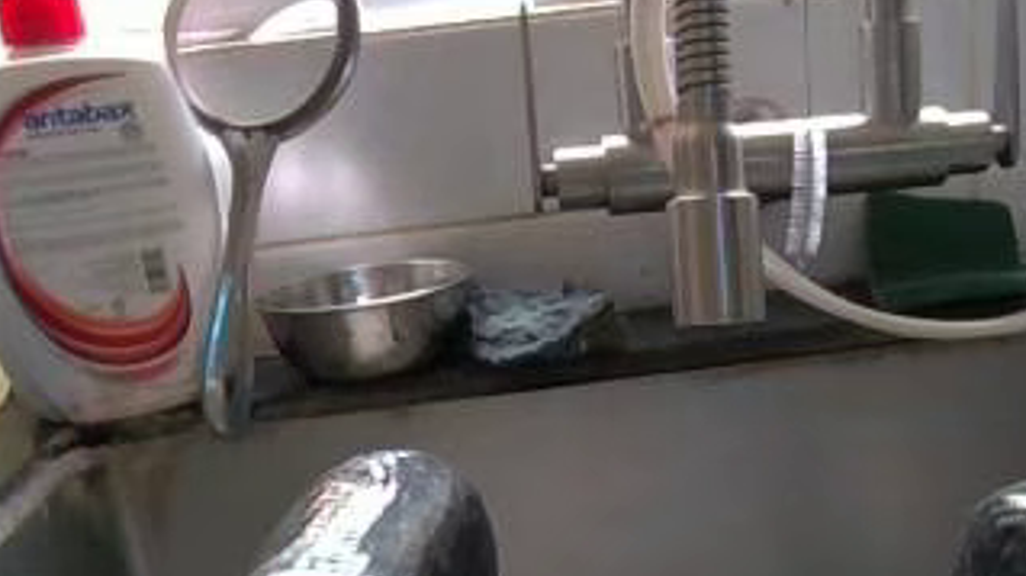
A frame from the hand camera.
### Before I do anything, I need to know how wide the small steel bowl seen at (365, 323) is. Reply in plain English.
74 mm, roughly.

